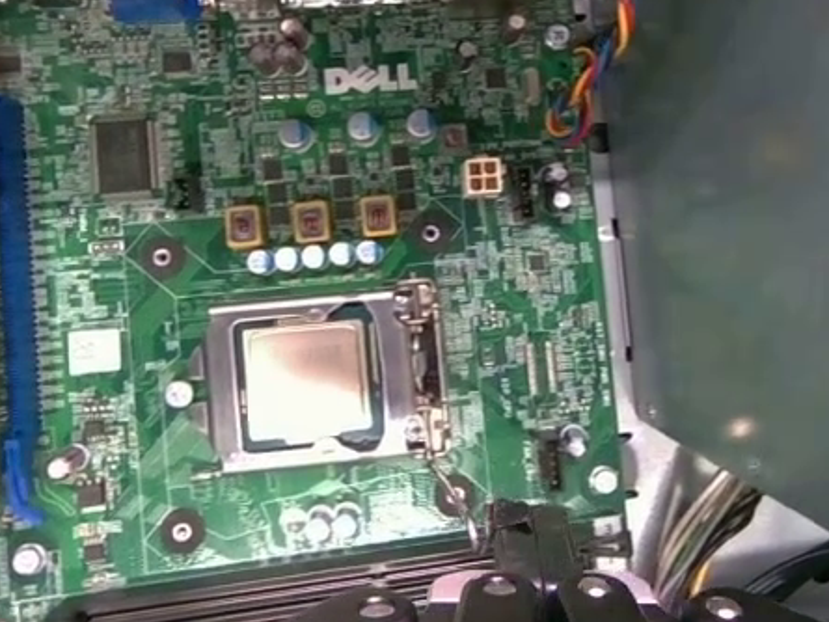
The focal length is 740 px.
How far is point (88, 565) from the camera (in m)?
0.20
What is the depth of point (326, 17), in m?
0.21
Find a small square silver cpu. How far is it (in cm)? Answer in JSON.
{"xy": [306, 378], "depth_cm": 20.2}
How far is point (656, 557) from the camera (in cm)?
22.3
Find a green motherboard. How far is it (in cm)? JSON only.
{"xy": [310, 282], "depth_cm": 20.8}
